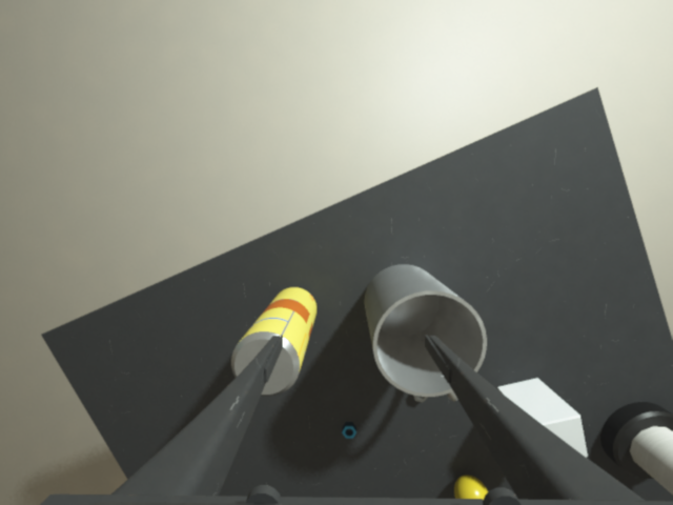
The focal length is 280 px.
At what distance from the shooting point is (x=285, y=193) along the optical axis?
105.1 centimetres

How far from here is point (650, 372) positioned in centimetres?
34.3

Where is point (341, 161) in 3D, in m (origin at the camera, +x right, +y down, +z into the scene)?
(0.017, -0.330, 1.028)

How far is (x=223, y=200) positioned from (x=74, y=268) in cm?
66.9

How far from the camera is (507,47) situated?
0.956m

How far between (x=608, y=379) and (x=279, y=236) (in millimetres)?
436

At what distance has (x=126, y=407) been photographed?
37.4cm

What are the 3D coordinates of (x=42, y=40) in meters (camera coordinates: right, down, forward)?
(-1.039, -0.749, 1.002)

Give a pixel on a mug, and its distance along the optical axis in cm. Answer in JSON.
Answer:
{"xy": [416, 323], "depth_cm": 34.0}

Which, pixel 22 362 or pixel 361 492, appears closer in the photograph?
pixel 361 492

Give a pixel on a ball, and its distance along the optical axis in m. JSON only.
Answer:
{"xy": [469, 488], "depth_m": 0.344}

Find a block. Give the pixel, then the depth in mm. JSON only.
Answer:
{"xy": [548, 410], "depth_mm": 299}

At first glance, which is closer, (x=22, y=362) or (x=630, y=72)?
(x=630, y=72)

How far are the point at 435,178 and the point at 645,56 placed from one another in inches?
49.18

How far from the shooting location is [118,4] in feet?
3.206

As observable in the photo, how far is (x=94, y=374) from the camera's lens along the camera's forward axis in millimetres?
369

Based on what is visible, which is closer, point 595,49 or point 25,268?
point 595,49

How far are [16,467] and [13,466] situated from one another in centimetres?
1.5

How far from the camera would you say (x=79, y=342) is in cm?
36.3

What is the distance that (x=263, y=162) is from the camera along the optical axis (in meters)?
1.038

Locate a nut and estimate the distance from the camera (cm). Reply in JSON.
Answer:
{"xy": [347, 432], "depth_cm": 36.5}

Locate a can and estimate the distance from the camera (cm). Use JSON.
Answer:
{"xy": [294, 330], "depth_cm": 23.6}
